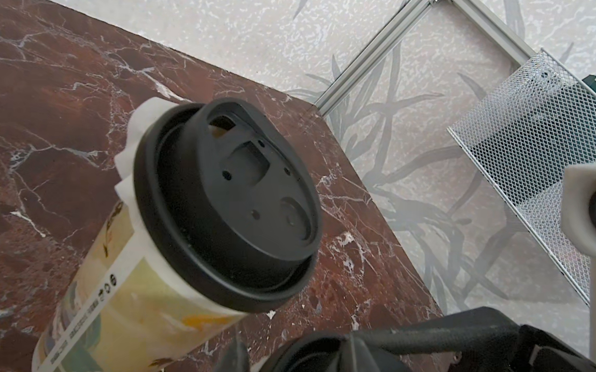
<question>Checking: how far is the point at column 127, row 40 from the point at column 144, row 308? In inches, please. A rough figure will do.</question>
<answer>17</answer>
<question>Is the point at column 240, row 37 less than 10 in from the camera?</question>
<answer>No.</answer>
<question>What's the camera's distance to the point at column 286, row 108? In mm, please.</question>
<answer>696</answer>
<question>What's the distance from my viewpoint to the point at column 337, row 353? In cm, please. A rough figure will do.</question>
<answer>12</answer>
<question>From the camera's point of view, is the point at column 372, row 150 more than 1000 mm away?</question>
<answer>No.</answer>
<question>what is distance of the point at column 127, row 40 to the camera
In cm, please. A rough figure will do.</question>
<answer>46</answer>
